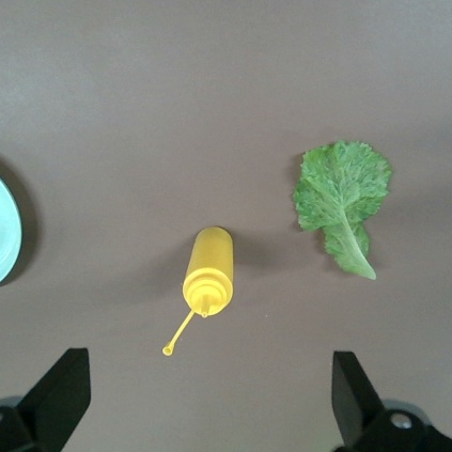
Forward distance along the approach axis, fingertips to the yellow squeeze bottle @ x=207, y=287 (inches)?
approximately 8.5 inches

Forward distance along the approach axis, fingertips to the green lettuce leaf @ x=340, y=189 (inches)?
approximately 12.9 inches

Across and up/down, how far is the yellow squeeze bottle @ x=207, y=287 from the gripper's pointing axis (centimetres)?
left 1.9 centimetres, down 3.7 centimetres

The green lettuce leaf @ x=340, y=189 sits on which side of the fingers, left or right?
right

